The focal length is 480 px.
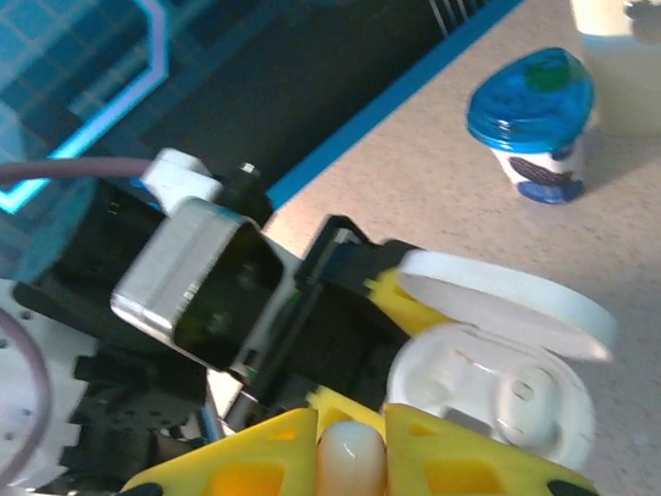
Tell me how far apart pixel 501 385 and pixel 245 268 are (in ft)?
0.264

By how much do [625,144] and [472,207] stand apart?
14.5cm

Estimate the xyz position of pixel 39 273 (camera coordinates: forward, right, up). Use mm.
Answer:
(199, -120, -11)

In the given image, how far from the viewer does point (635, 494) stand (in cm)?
28.2

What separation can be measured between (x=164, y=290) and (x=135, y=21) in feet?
1.629

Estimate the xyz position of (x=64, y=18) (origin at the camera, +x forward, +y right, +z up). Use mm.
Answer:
(493, -271, 234)

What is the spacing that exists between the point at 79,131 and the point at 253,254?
1.666 feet

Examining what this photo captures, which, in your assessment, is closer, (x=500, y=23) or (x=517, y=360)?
(x=517, y=360)

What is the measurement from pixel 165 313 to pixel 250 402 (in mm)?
66

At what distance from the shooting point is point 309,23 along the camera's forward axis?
59.3cm

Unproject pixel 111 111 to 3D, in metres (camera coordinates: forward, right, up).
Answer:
(0.557, -0.252, 0.158)

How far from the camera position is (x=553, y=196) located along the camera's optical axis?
0.414 metres

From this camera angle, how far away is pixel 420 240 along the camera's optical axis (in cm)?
48.4

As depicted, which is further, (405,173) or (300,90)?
(300,90)

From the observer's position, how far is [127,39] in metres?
0.525

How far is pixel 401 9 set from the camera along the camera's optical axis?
2.073 feet

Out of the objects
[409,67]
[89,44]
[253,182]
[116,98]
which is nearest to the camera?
[253,182]

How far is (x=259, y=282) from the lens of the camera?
15.1 cm

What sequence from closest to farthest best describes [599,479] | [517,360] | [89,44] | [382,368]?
1. [517,360]
2. [382,368]
3. [599,479]
4. [89,44]

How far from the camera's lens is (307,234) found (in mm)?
581

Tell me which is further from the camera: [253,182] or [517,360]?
[253,182]

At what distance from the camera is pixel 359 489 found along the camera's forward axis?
81 millimetres

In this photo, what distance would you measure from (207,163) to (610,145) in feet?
1.546
